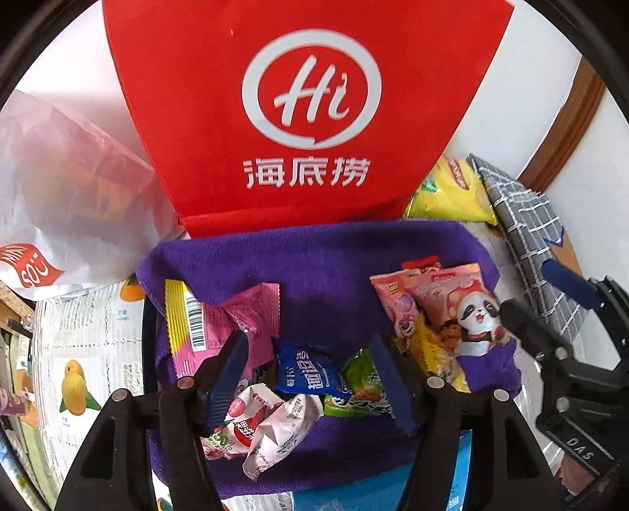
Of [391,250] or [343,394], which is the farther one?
[391,250]

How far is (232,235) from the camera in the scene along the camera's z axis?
200mm

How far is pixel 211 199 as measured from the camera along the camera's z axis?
176mm

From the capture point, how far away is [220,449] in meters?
0.114

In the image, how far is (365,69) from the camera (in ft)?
0.320

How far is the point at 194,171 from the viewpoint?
147mm

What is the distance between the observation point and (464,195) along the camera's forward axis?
0.845ft

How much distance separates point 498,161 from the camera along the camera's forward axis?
341mm

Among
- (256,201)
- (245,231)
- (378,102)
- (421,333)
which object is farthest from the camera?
(245,231)

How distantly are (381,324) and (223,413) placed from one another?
166mm

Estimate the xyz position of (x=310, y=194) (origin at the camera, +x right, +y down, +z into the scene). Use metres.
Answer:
(0.000, -0.064, 0.191)

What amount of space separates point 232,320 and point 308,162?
0.121 m

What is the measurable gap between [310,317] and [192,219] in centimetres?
13.6

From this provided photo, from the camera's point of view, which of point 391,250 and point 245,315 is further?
point 391,250

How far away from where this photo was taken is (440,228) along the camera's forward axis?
23.3 cm

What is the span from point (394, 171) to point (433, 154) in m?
0.037

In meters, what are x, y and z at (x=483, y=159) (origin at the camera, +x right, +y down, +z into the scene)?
(0.330, -0.217, 0.334)

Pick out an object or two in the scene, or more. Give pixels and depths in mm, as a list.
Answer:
- blue chocolate-chip snack pack (309, 375): 143 mm
- purple towel (322, 267): 228 mm
